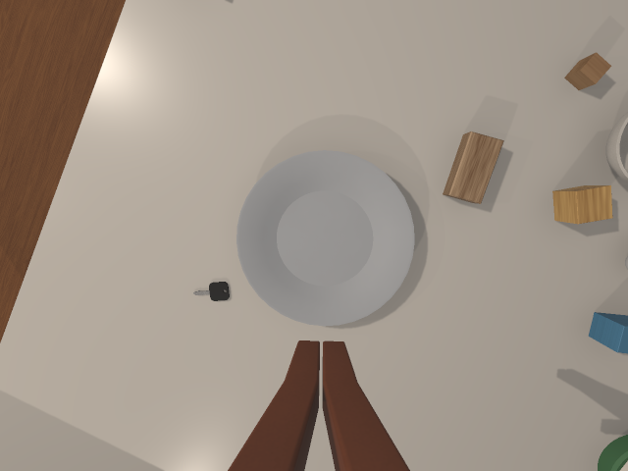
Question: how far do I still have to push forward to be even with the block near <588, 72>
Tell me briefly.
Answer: The approach-axis offset between the TCP and the block near <588, 72> is 23 centimeters.

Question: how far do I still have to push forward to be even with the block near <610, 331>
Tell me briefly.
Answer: The approach-axis offset between the TCP and the block near <610, 331> is 23 centimeters.

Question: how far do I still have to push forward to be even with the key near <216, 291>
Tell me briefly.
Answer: The approach-axis offset between the TCP and the key near <216, 291> is 26 centimeters.

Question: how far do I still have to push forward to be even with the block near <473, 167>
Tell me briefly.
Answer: The approach-axis offset between the TCP and the block near <473, 167> is 23 centimeters.

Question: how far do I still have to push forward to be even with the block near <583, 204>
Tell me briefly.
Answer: The approach-axis offset between the TCP and the block near <583, 204> is 22 centimeters.

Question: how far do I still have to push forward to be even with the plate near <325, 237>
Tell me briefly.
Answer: The approach-axis offset between the TCP and the plate near <325, 237> is 26 centimeters.

